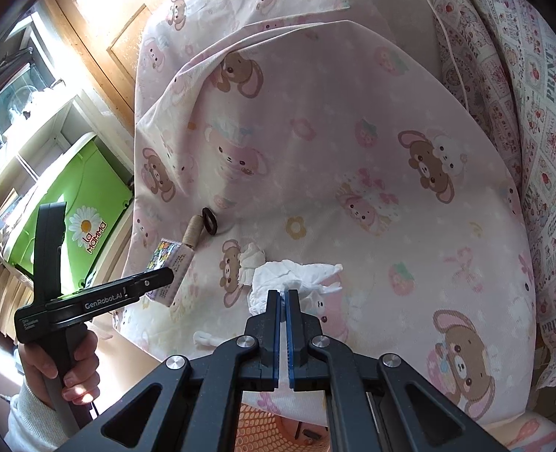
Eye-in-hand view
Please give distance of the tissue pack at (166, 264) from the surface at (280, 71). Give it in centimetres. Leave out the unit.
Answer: 22.2
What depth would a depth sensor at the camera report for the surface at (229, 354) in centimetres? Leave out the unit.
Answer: 6.9
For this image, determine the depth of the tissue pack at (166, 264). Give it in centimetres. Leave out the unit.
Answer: 22.4
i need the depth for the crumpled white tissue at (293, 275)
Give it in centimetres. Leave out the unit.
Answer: 14.4
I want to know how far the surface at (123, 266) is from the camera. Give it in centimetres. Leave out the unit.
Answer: 53.0
